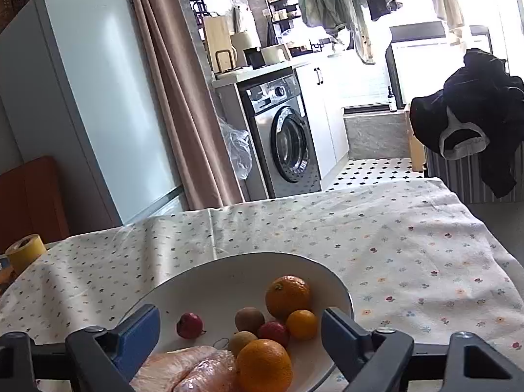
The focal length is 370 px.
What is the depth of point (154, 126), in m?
1.27
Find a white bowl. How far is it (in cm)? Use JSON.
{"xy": [228, 269], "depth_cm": 36.7}
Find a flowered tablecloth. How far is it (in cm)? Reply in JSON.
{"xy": [424, 245], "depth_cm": 35.3}
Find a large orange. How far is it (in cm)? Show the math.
Position in the image: (264, 369)
Endpoints: (236, 369), (292, 369)
Size in pixels = 292 - 236 = 56 px
Physical size ~ 3.7 cm
Depth = focal length * physical size / size in pixels = 370 * 3.7 / 56 = 24.4 cm
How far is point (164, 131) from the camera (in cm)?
130.8
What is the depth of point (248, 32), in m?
2.06
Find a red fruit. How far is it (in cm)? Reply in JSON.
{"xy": [190, 324], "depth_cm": 31.5}
